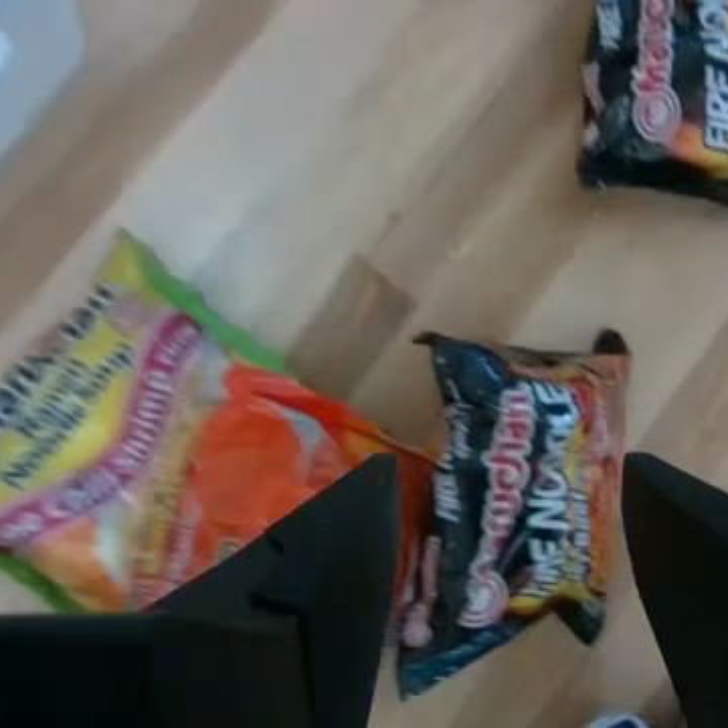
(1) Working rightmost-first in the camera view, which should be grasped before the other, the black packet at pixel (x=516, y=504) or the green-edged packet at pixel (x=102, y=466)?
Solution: The black packet
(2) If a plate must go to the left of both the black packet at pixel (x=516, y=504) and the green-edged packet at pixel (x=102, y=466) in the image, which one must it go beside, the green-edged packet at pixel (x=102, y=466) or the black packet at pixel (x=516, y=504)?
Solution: The green-edged packet
